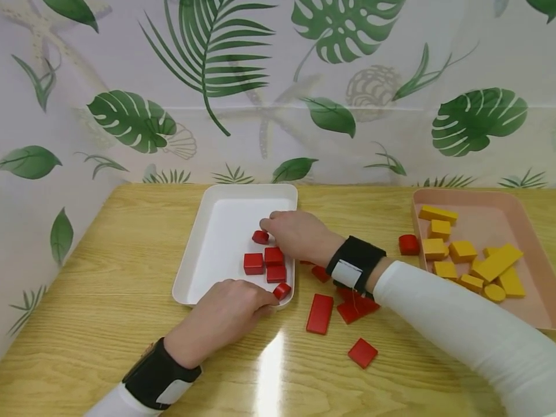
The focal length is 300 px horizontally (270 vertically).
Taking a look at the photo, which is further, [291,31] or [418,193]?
[418,193]

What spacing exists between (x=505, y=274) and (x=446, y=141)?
0.260 metres

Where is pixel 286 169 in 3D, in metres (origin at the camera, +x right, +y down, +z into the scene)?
(0.018, -0.089, 0.618)

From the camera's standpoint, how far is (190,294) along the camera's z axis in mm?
500

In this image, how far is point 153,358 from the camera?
340mm

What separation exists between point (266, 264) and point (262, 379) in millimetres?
182

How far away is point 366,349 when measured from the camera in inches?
15.90

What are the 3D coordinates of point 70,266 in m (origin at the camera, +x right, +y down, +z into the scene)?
(-0.379, 0.117, 0.565)

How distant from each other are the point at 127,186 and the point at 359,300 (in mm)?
560

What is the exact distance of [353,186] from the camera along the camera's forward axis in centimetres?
63.7

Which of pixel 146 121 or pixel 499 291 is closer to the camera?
pixel 499 291

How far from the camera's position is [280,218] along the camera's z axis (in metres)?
0.443

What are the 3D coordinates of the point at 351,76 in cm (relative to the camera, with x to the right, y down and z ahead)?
(11.0, -21.7, 44.2)

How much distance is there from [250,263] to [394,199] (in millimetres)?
324

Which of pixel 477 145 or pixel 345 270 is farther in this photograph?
pixel 477 145

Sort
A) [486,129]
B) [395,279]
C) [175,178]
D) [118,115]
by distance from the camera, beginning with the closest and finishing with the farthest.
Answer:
[395,279] → [486,129] → [118,115] → [175,178]

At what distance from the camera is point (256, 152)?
0.589 meters

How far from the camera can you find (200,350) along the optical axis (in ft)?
1.127

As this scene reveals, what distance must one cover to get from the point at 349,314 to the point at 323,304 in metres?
0.040

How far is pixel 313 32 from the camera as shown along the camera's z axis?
15.57 inches

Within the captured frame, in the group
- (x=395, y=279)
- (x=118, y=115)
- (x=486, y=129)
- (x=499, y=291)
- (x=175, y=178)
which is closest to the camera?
(x=395, y=279)

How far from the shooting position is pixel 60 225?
0.545 metres

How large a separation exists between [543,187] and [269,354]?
64.0cm
